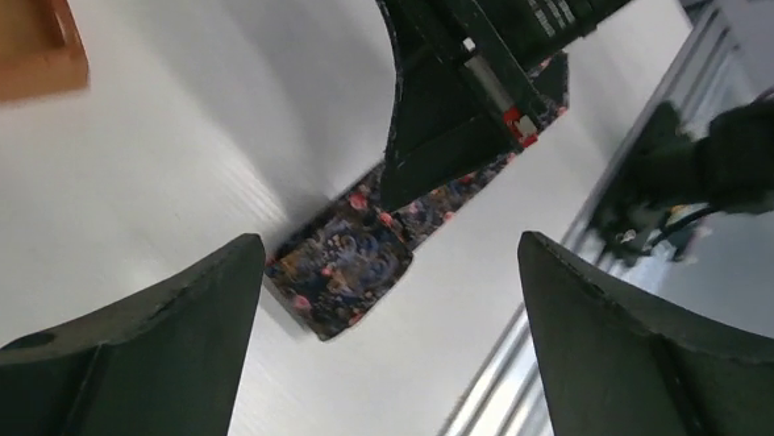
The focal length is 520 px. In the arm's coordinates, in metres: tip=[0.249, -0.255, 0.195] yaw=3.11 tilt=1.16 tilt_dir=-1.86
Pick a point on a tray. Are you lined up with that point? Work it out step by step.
Tray: pixel (29, 21)
Going straight down, the gripper lands at: (232, 260)
Error right in the image: about -0.111 m
Error up in the image: about 0.118 m
Image right, in the arm's axes = (cos(yaw), sin(yaw)) = (cos(3.11), sin(3.11)) = (-1.000, 0.032)
Image up, in the arm's axes = (-sin(yaw), cos(yaw)) = (-0.032, -1.000)
Move = error right * image right + error up * image up = -0.111 * (-1.000, 0.032) + 0.118 * (-0.032, -1.000) = (0.107, -0.122) m
New position = tip + move = (0.249, -0.255) + (0.107, -0.122) = (0.356, -0.377) m
Distance to move = sqrt(0.107^2 + (-0.122)^2) = 0.162 m
Lined up (within 0.02 m)? 0.162 >= 0.02, so no
